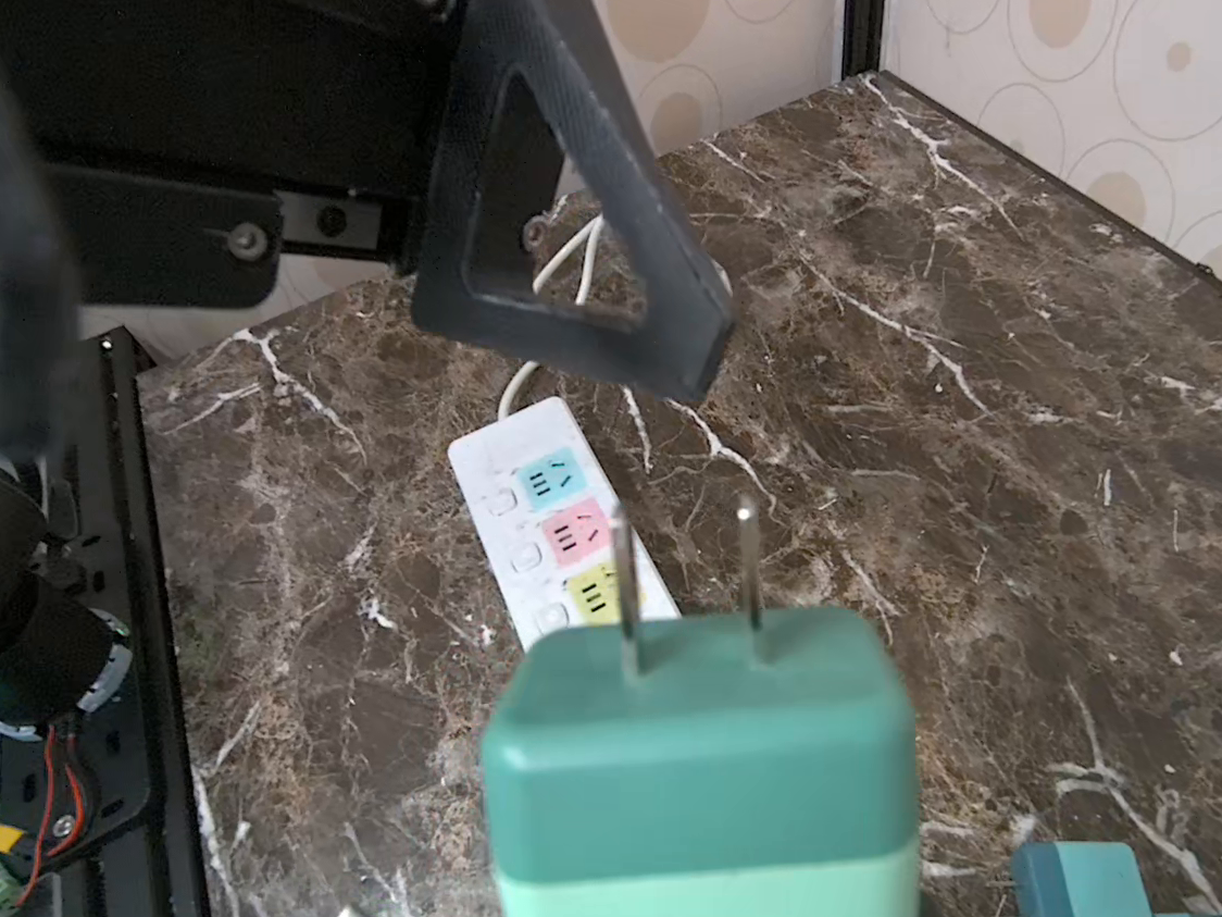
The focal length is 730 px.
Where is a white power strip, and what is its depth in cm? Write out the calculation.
Position in the image: (532, 480)
Edge pixels: (484, 548), (616, 496)
Size in the image = √((616 - 484)² + (548 - 496)²) = 142 px
Actual size ≈ 7.8 cm
Depth = focal length × actual size / size in the image = 730 × 7.8 / 142 = 40.1 cm
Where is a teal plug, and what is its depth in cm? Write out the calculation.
Position in the image: (698, 752)
Edge pixels: (494, 862), (916, 837)
Size in the image = √((916 - 494)² + (862 - 837)²) = 423 px
Actual size ≈ 3.9 cm
Depth = focal length × actual size / size in the image = 730 × 3.9 / 423 = 6.7 cm
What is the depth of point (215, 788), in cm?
37.5
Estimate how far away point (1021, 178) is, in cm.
61.4
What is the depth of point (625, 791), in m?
0.065
